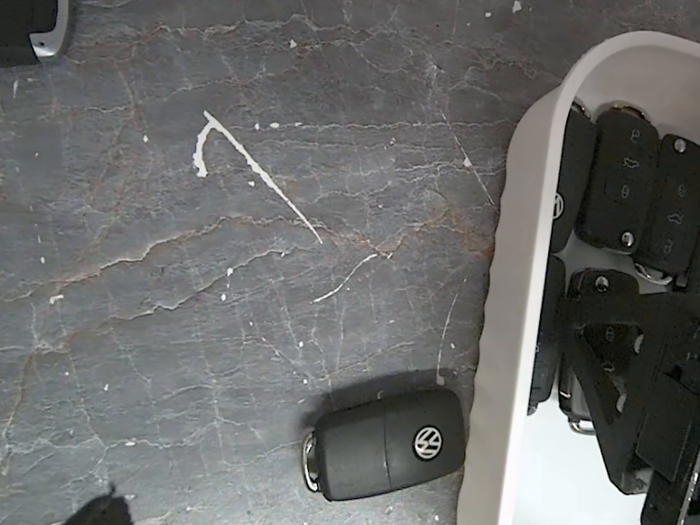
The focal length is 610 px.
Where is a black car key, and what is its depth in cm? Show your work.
Pixel: (382, 446)
Endpoints: (302, 463), (464, 427)
Size in the image = √((464 − 302)² + (463 − 427)²) = 166 px
True size ≈ 6.8 cm
Distance from the camera = focal length × true size / size in the image = 610 × 6.8 / 166 = 25.0 cm
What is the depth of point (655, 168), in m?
0.297
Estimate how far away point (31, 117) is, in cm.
23.2
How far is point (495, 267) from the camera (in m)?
0.269
